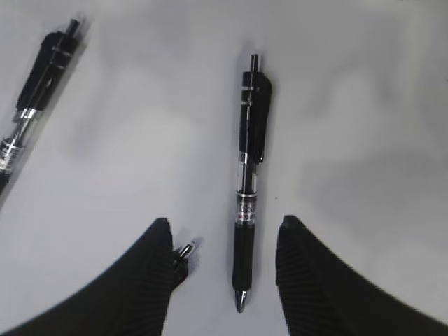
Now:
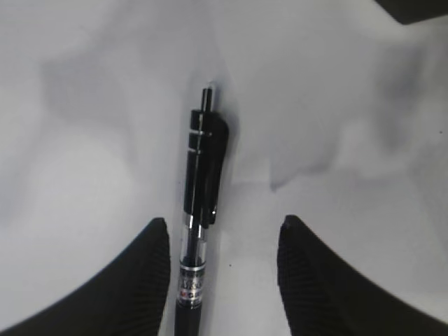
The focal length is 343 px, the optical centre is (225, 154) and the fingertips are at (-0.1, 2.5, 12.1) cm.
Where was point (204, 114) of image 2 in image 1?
[253, 73]
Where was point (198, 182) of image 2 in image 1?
[250, 127]
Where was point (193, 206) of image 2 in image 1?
[247, 145]
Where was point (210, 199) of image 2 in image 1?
[259, 143]
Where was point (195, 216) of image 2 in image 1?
[249, 154]
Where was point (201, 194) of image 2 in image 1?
[252, 138]
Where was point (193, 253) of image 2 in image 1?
[248, 182]
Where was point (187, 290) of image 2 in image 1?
[243, 213]
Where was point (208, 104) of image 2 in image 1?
[256, 66]
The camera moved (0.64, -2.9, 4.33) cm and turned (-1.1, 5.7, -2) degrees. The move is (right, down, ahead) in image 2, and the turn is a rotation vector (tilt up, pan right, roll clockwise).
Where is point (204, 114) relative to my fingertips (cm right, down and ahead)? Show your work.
Match in image 1: (253, 73)
Lens distortion: small
With the camera's turn undone = (253, 73) rotated by (1.1, -5.7, 2) degrees = (222, 67)
Parallax in y = 67 - 114 = -47 px
Pixels from centre = 67 - 154 = -87 px
Depth = (focal length * move down - pixels from centre * move ahead) / parallax = (343 * (-2.9) - (-87) * 4.33) / (-47) = (-994.7 - (-376.71)) / (-47) = -617.99 / (-47) = 13.1 cm
Right of the camera = (x - centre x) * depth / focal length = (204 - 225) * 13.1 / 343 = -0.8 cm
Down from the camera = (y - centre y) * depth / focal length = (114 - 154) * 13.1 / 343 = -1.5 cm
Offset = (right, down, depth) - fingertips = (-0.8, -1.5, 13.1) - (-0.1, 2.5, 12.1) = (-0.7, -4.0, 1.0) cm
Would closing now pinch that exact spot? no
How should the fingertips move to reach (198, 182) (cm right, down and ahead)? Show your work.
Match in image 1: (250, 127)
Lens distortion: small
With the camera's turn undone = (250, 127) rotated by (1.1, -5.7, 2) degrees = (217, 121)
Parallax in y = 121 - 182 = -61 px
Pixels from centre = 121 - 154 = -33 px
Depth = (focal length * move down - pixels from centre * move ahead) / parallax = (343 * (-2.9) - (-33) * 4.33) / (-61) = (-994.7 - (-142.89)) / (-61) = -851.81 / (-61) = 14.0 cm
Right of the camera = (x - centre x) * depth / focal length = (198 - 225) * 14.0 / 343 = -1.1 cm
Down from the camera = (y - centre y) * depth / focal length = (182 - 154) * 14.0 / 343 = 1.1 cm
Offset = (right, down, depth) - fingertips = (-1.1, 1.1, 14.0) - (-0.1, 2.5, 12.1) = (-1.0, -1.4, 1.9) cm
Would closing now pinch that exact spot? no
